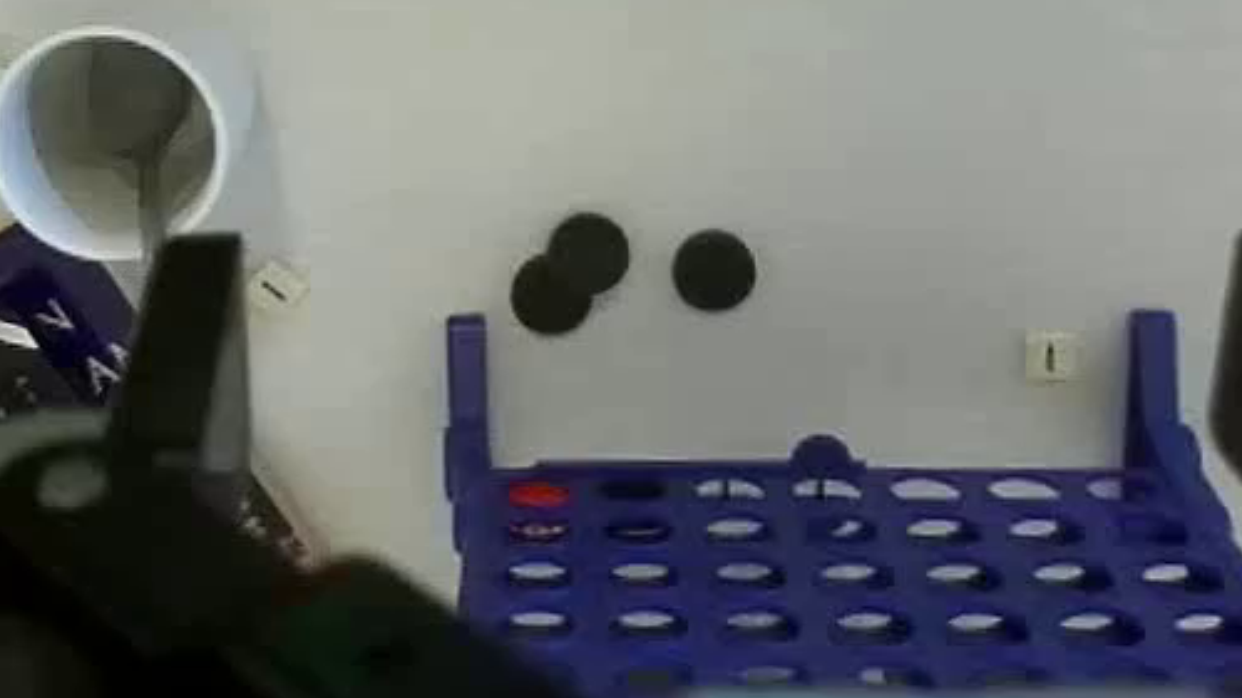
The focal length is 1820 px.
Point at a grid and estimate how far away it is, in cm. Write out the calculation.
Position in the image: (796, 602)
Opposite edges: (447, 494), (1229, 522)
Size in the image = √((1229 − 447)² + (522 − 494)²) = 783 px
Actual size ≈ 27.0 cm
Distance = focal length × actual size ÷ size in the image = 1820 × 27.0 ÷ 783 = 62.8 cm
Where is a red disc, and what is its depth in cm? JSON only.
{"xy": [537, 498], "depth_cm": 65.0}
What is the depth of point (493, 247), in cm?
70.7
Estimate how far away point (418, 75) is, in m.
0.69
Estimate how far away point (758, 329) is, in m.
0.71
